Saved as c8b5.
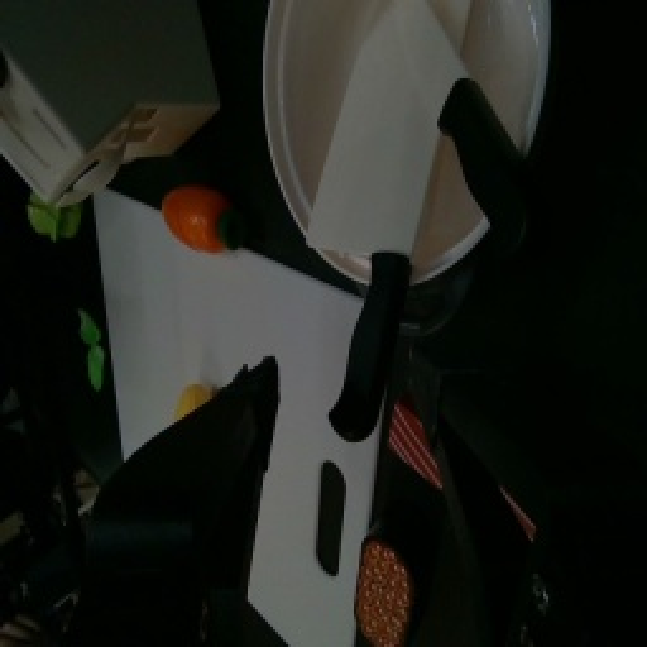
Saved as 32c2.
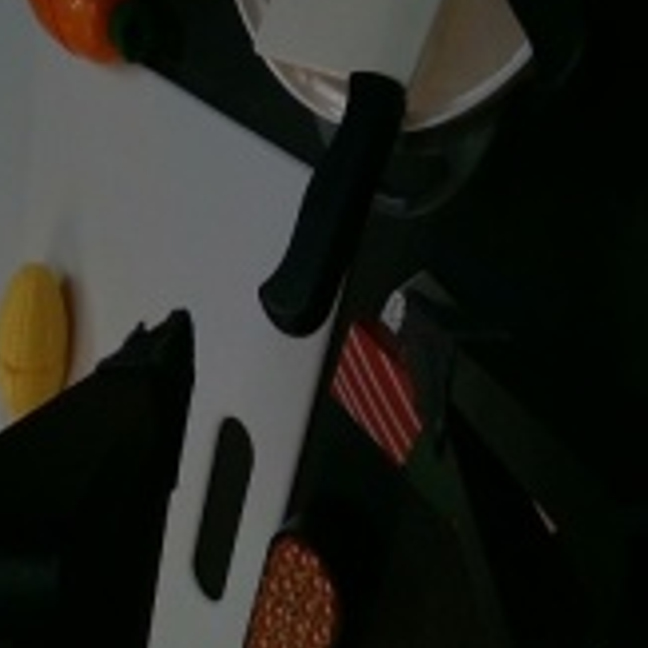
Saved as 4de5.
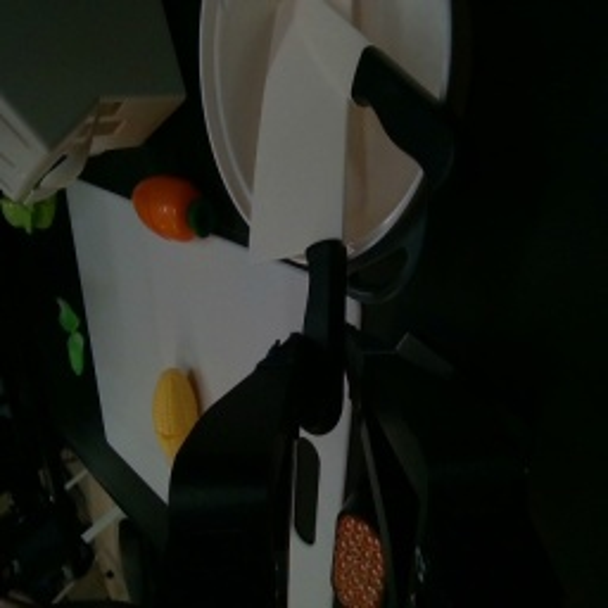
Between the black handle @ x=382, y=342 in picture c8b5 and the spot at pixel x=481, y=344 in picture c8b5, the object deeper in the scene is the spot at pixel x=481, y=344 in picture c8b5.
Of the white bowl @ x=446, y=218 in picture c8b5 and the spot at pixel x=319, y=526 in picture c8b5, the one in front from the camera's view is the white bowl @ x=446, y=218 in picture c8b5.
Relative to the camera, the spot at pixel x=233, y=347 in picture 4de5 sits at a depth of 29.8 cm.
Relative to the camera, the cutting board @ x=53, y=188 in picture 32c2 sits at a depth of 33.9 cm.
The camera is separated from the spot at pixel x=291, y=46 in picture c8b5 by 17.6 cm.
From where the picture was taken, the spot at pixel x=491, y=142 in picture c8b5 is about 12.3 cm away.
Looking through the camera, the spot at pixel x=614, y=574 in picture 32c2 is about 7.7 cm away.
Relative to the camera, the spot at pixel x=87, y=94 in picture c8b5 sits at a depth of 20.6 cm.
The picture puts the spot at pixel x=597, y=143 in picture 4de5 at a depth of 13.3 cm.
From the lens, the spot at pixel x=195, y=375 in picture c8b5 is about 37.3 cm away.
